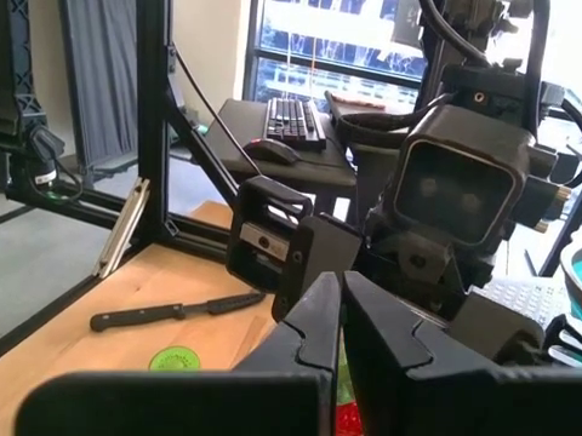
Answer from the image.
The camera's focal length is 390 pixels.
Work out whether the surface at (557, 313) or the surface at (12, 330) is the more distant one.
The surface at (12, 330)

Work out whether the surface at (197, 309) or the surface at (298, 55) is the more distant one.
The surface at (298, 55)

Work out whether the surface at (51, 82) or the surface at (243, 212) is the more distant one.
The surface at (51, 82)

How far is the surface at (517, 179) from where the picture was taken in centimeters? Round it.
About 16 centimetres

